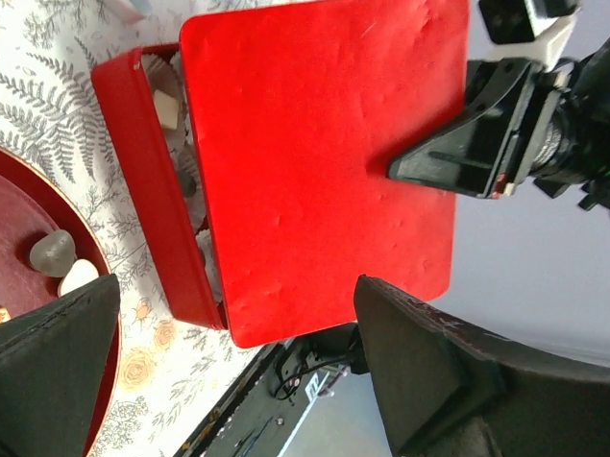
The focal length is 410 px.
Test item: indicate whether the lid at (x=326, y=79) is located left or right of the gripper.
The side of the gripper that the lid at (x=326, y=79) is on is the right.
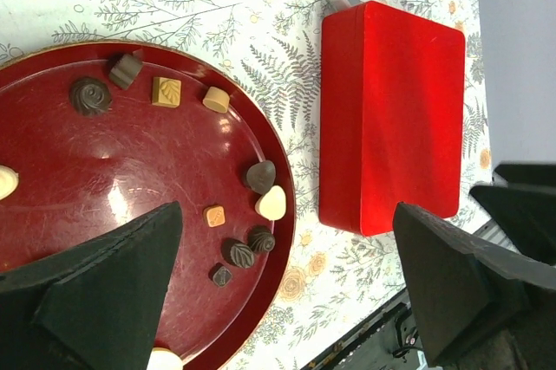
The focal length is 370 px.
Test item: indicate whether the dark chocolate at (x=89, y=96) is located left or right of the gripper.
The side of the gripper that the dark chocolate at (x=89, y=96) is on is the left.
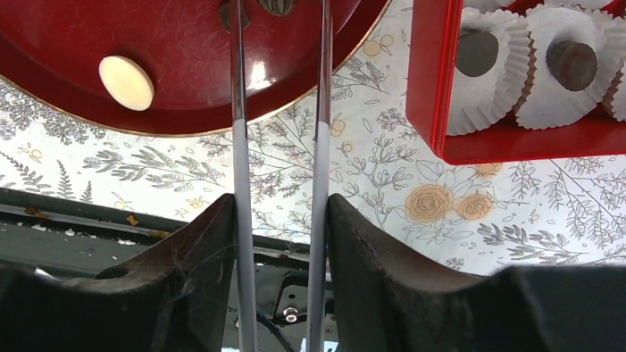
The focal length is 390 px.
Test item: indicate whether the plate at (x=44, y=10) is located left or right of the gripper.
The side of the gripper that the plate at (x=44, y=10) is on is the left.
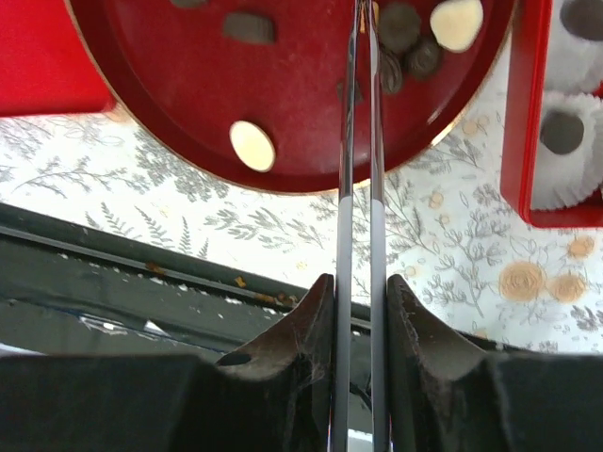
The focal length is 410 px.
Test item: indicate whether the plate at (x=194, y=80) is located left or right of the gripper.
The side of the gripper that the plate at (x=194, y=80) is on is the left.
